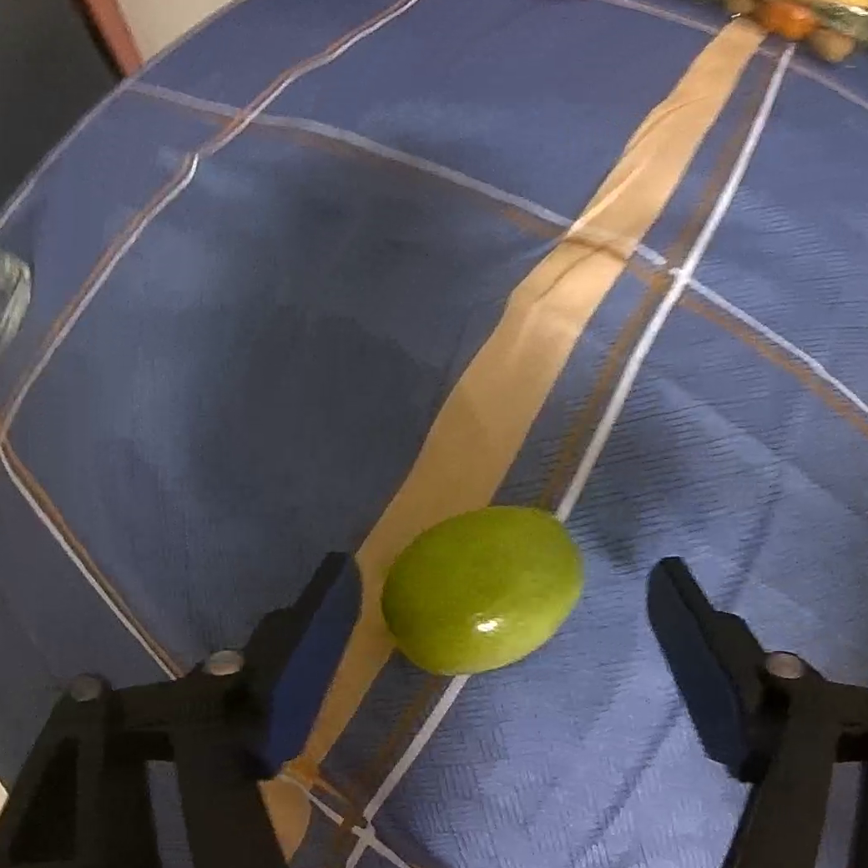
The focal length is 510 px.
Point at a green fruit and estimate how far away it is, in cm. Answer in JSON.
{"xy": [488, 584], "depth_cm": 10.5}
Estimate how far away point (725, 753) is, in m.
0.064
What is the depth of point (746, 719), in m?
0.061
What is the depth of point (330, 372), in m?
0.156
